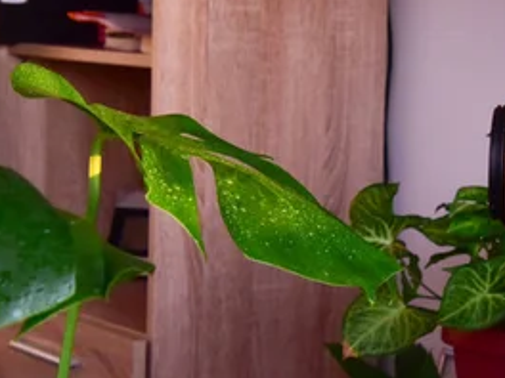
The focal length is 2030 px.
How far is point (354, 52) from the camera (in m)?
2.01
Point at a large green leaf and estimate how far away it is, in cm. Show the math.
Position in the image: (238, 189)
Edges: (20, 67), (383, 281)
Apparent size = √((383 - 20)² + (281 - 67)²) = 421 px
Physical size ≈ 21.0 cm
Depth = focal length × physical size / apparent size = 2030 × 21.0 / 421 = 101.3 cm
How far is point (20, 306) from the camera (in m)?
0.88
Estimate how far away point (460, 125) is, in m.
2.01
